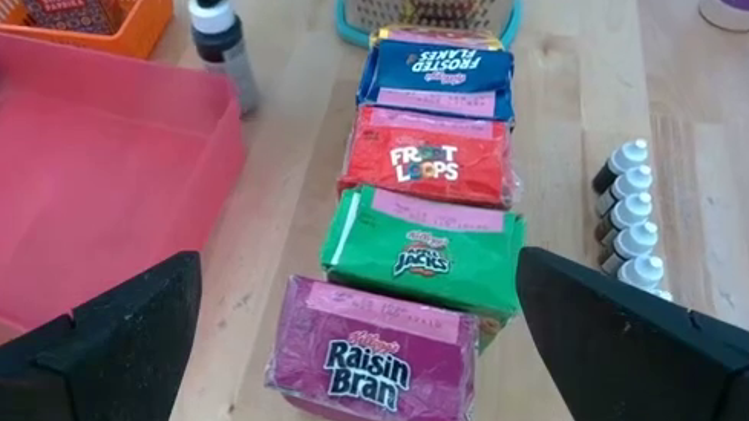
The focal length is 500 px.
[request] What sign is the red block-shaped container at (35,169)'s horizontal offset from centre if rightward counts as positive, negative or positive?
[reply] negative
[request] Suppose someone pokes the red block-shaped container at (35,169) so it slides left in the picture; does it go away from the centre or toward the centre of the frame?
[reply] away from the centre
